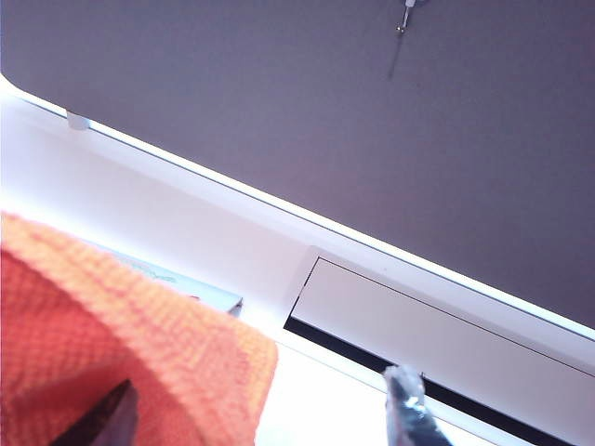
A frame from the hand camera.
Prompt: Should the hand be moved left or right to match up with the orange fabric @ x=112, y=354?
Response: left

